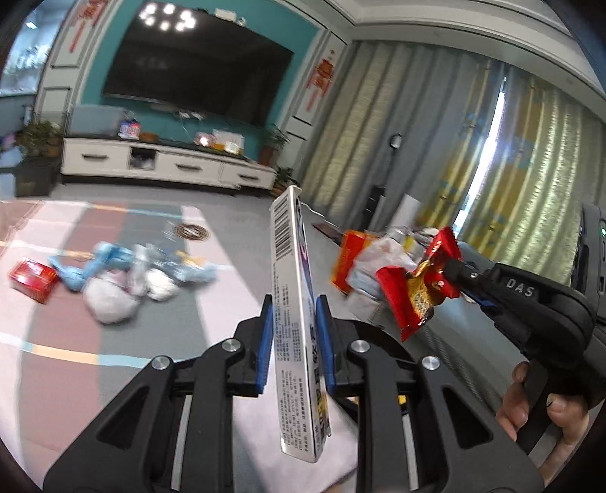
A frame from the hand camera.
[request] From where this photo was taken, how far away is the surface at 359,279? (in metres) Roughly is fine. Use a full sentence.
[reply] The camera sees the surface at 359,279 at a depth of 1.2m.
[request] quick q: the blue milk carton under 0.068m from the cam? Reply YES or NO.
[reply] I don't see any blue milk carton in this image.
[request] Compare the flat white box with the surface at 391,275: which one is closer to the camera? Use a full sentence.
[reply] Between the surface at 391,275 and the flat white box, the nearer to the camera turns out to be the flat white box.
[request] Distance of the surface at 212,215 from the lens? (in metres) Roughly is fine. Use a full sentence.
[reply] The distance between the lens and the surface at 212,215 is 1.6m.
